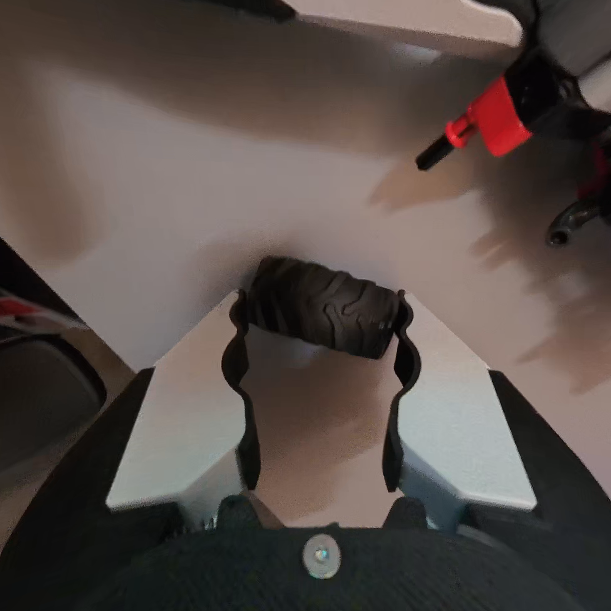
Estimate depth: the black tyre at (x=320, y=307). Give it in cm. 11.7
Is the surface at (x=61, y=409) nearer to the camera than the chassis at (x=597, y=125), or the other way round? chassis at (x=597, y=125)
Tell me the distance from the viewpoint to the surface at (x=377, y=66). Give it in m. 0.122
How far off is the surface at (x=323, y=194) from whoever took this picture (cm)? 14.0
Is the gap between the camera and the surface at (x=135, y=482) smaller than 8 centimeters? yes
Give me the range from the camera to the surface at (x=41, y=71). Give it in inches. 4.9
